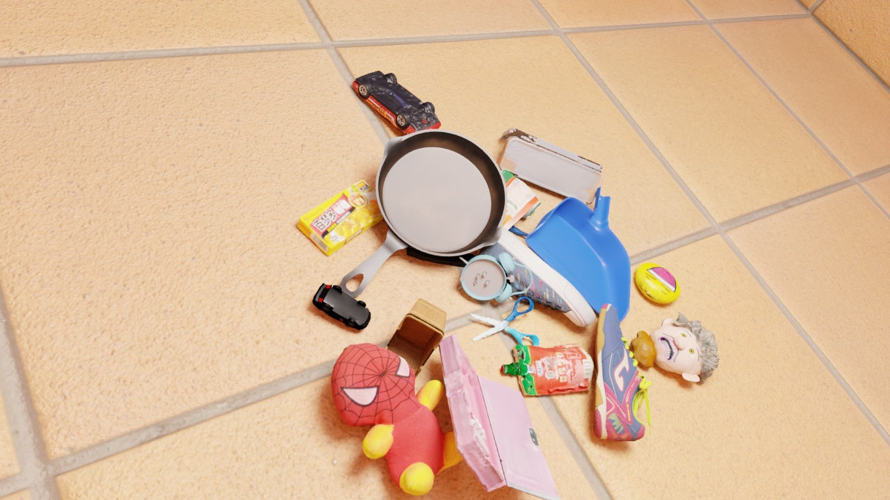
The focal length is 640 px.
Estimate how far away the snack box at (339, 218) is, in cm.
106.8
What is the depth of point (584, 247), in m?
1.171
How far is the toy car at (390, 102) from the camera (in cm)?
125.0
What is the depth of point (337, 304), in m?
0.943
